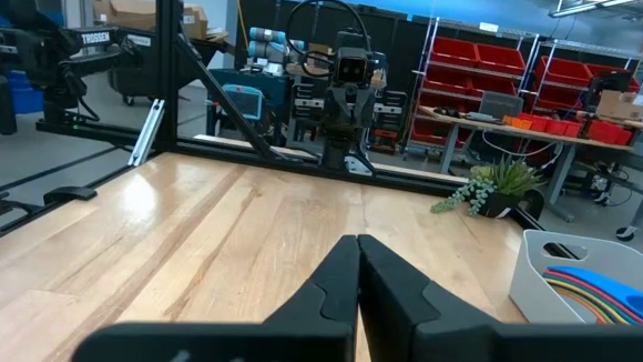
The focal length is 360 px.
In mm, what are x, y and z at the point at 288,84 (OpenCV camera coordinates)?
(-240, -698, 2633)

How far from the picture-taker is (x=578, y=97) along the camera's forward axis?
3.803 metres

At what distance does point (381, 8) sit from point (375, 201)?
12.603 ft

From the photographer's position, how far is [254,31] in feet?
8.843

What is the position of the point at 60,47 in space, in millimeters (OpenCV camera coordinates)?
(-494, -253, 675)

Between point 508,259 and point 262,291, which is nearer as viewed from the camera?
point 262,291

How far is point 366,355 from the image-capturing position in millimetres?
312

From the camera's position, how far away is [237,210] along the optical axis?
0.545 m

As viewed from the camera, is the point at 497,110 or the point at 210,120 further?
the point at 497,110

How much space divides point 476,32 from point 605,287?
413.6cm

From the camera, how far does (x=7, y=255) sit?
0.359 m

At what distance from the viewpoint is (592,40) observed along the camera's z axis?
3855 mm

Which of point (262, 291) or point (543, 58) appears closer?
point (262, 291)

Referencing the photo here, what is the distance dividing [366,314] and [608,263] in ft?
1.586

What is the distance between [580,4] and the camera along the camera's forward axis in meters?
3.830

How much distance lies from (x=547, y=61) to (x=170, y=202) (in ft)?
14.234

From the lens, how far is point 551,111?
12.356ft

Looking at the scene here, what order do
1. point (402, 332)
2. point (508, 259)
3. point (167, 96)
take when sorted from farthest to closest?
point (167, 96), point (508, 259), point (402, 332)

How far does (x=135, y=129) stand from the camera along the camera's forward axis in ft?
2.638

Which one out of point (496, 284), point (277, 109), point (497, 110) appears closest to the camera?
point (496, 284)

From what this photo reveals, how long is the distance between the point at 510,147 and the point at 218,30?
3.793 meters

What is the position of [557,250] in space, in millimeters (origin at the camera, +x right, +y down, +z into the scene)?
(299, 88, 454)

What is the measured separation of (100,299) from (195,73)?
1.661ft
